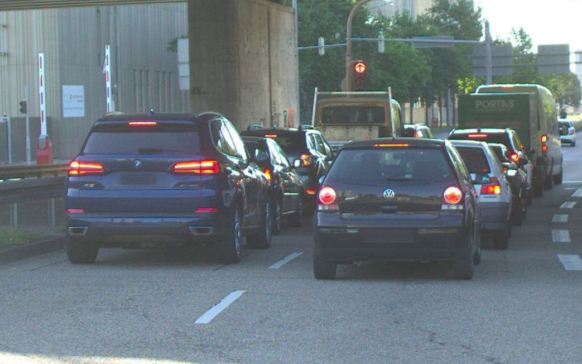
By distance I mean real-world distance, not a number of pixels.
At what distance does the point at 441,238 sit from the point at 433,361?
6437 mm

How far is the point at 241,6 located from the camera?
45169 millimetres

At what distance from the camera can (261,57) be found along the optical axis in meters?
46.2

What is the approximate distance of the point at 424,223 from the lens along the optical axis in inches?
745

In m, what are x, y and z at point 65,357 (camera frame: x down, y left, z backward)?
(1.15, 1.49, -12.65)

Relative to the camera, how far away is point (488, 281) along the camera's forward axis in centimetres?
1882

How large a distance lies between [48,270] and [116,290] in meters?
2.59

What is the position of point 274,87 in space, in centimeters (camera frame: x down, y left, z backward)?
(-233, 41, -4765)

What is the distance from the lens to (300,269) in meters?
20.3

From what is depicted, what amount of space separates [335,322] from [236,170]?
21.3ft

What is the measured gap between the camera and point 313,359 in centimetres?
1262

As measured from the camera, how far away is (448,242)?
1894 centimetres

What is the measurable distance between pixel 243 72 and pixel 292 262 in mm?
23983

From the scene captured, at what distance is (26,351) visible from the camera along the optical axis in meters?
12.9

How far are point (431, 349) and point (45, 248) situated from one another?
36.0 feet

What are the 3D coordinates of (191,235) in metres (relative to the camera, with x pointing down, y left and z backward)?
(0.60, 1.10, -21.28)

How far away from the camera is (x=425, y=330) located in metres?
14.4
